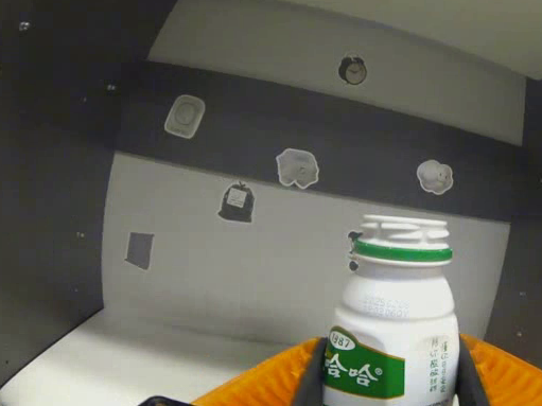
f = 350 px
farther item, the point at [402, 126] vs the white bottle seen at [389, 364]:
The point at [402, 126]
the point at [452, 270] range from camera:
35.9 cm
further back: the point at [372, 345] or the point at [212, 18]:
The point at [212, 18]
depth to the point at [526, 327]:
28.8 cm
